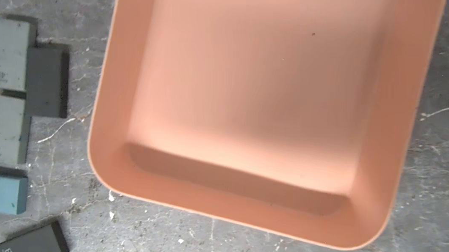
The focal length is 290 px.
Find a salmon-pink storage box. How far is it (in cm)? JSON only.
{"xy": [261, 62], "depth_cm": 20.7}
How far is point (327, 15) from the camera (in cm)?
20.5
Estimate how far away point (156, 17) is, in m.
0.203
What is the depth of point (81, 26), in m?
0.208
